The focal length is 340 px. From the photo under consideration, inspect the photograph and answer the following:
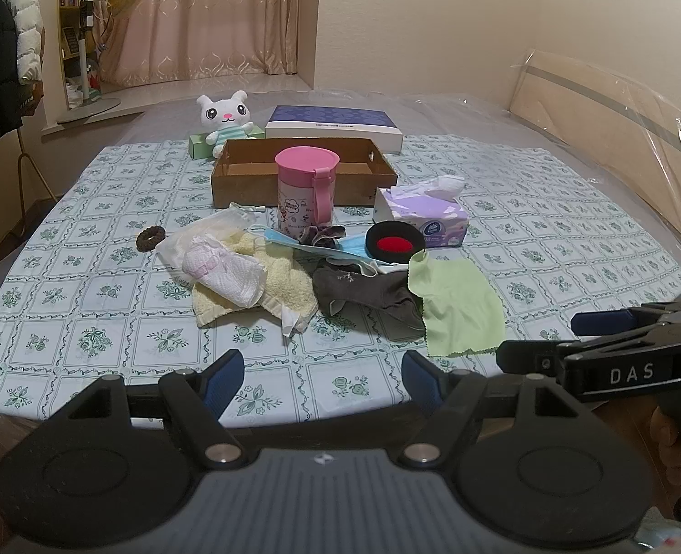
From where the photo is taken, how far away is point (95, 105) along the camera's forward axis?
1343 mm

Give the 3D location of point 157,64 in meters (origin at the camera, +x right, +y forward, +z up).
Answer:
(-1.221, 1.721, 1.448)

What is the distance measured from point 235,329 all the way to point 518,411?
0.363 m

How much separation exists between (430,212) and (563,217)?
0.471 meters

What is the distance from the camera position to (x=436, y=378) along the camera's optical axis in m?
0.100

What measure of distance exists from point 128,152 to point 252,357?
770 millimetres

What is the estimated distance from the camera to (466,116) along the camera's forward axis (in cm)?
135.8

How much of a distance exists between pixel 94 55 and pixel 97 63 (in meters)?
0.068

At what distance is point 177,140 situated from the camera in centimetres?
85.5

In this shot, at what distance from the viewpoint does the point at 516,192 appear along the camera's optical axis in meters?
0.758

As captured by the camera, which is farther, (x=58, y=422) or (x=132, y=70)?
(x=132, y=70)

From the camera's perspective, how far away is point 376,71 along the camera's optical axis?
1.496m

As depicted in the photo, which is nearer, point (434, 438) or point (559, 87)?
point (434, 438)

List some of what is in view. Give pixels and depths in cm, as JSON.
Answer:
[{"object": "cardboard tray", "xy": [248, 188], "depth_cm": 56.9}, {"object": "table", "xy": [82, 312], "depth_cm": 36.1}, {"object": "nubbly cream towel", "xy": [292, 283], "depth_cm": 41.4}]

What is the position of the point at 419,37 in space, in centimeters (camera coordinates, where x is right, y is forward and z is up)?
(42.5, 140.1, 123.1)

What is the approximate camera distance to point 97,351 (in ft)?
1.071

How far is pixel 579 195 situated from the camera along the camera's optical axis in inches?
34.24

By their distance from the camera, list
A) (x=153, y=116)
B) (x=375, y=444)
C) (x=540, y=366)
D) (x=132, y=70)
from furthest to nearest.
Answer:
(x=132, y=70), (x=153, y=116), (x=375, y=444), (x=540, y=366)
